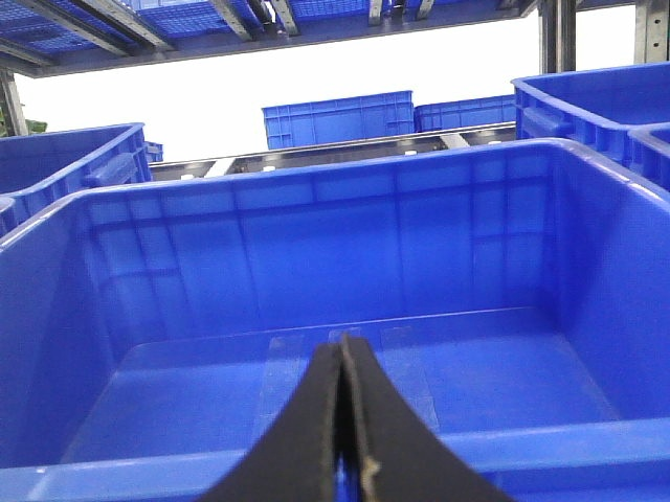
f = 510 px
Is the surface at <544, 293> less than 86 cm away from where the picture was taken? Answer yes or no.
yes
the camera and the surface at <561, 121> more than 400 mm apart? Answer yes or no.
yes
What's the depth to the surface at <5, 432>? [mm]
321 mm
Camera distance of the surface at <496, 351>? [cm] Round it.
42 cm
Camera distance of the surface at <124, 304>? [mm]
468 mm
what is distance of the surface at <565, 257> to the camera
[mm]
411 mm
